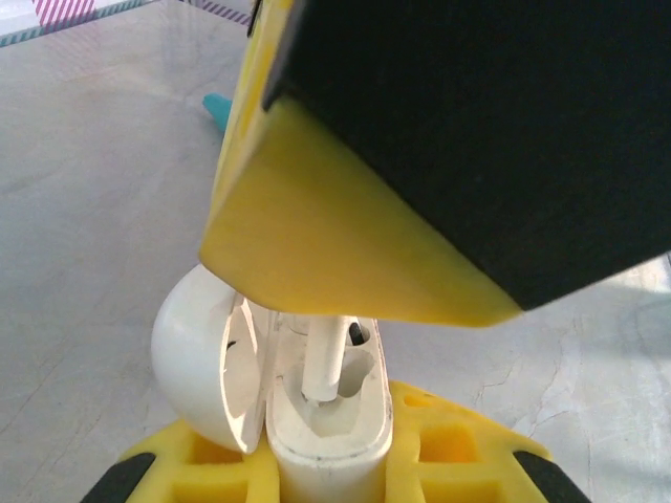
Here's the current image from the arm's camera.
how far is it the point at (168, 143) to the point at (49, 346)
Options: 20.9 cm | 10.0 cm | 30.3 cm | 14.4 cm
20.9 cm
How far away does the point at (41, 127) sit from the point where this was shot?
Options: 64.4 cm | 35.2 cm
35.2 cm
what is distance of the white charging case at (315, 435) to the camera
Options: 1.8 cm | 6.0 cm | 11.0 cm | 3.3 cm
6.0 cm
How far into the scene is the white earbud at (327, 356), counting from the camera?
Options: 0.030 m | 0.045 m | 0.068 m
0.068 m
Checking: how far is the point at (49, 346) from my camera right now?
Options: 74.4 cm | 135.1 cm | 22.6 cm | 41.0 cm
22.6 cm
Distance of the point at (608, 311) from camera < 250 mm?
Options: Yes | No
No
